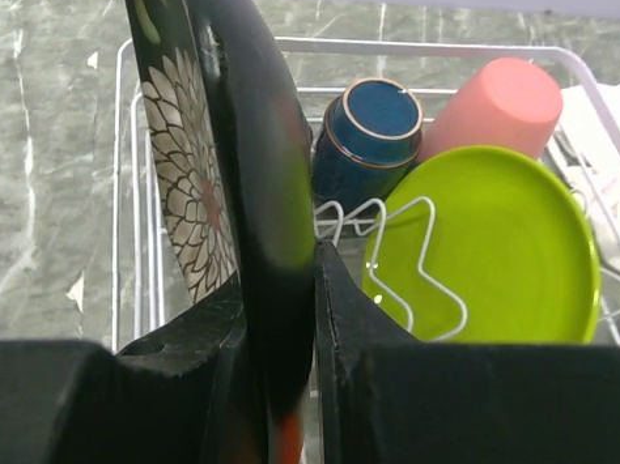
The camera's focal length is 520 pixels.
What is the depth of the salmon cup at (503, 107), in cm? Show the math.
Real span ≈ 7.0 cm
Edges: (443, 109), (561, 107)
Span in pixels = √((561 - 443)² + (109 - 107)²) = 118 px
Depth = focal length · real span / span in pixels = 520 · 7.0 / 118 = 30.8 cm
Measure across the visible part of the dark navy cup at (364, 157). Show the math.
Real span ≈ 8.9 cm
Edges: (351, 211), (385, 79)
Span in pixels = √((385 - 351)² + (211 - 79)²) = 136 px
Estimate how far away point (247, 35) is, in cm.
10.3
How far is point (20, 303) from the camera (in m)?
0.311
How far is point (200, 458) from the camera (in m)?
0.060
